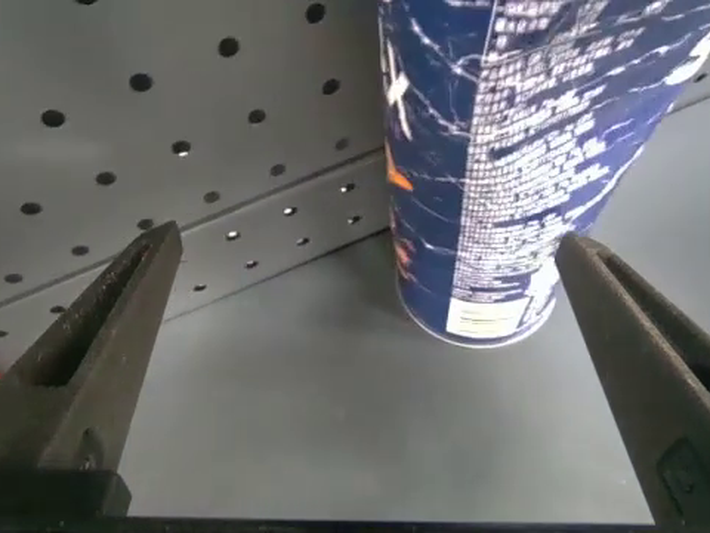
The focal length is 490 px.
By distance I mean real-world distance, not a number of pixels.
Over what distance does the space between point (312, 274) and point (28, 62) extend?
0.445ft

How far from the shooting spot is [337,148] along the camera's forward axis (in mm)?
172

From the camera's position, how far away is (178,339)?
0.210m

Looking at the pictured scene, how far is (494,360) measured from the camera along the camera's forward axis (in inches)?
7.64

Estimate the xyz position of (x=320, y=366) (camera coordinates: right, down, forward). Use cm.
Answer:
(-1.5, 4.1, 19.9)

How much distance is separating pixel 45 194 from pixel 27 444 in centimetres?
9.8

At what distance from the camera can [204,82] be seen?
131 millimetres

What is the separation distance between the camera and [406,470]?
0.580ft

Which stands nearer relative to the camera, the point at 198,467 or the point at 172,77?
the point at 172,77

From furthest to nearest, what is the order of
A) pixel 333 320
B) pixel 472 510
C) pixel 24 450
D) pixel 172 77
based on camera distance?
pixel 333 320, pixel 472 510, pixel 172 77, pixel 24 450

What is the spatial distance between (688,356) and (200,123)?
0.131m

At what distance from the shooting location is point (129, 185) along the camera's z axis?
14.9cm

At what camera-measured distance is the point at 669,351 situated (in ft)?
0.287

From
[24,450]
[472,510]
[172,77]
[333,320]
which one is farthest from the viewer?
[333,320]

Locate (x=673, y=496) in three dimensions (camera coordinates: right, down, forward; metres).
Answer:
(0.055, 0.040, 0.085)

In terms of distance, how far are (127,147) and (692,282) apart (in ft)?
0.720

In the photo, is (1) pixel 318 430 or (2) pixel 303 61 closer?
(2) pixel 303 61

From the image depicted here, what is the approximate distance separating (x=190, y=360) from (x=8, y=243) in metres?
0.085

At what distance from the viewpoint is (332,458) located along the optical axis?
18.1 centimetres

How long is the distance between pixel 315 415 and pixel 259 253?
0.071 metres

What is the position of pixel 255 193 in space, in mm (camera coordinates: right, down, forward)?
(-36, -26, 174)

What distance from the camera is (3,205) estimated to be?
0.135m

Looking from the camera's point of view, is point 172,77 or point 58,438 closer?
point 58,438
